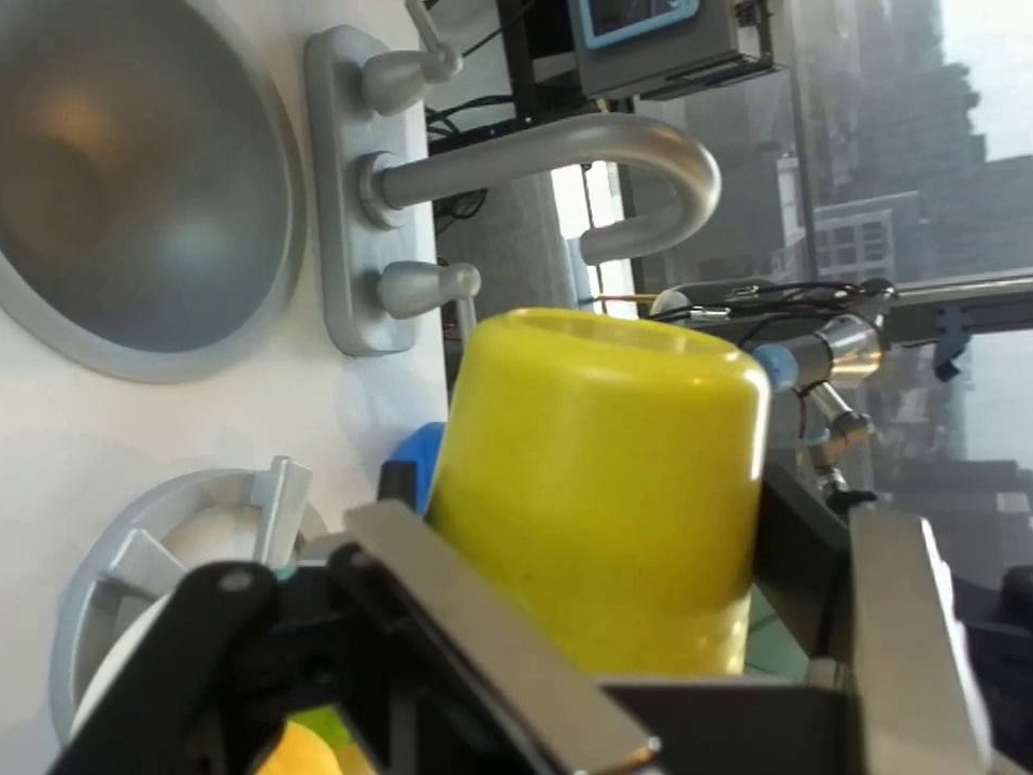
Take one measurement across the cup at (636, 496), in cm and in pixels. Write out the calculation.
Real span ≈ 5.5 cm
Edges: (433, 475), (757, 509)
Span in the image = √((757 − 433)² + (509 − 475)²) = 326 px
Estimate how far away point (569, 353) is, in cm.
12.2
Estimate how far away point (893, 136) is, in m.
2.94
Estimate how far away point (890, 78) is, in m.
2.88
